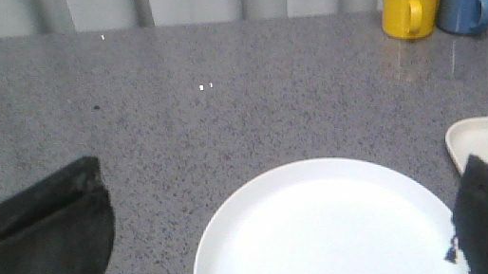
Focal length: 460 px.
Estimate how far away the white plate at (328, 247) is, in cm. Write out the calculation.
Physical size ~ 17.5 cm
Opposite edges: (198, 247), (447, 247)
Size in the image = 447 - 198 = 249 px
Depth = focal length * physical size / size in the image = 460 * 17.5 / 249 = 32.3 cm
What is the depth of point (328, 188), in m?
0.385
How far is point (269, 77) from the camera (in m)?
0.543
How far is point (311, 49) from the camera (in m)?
0.596
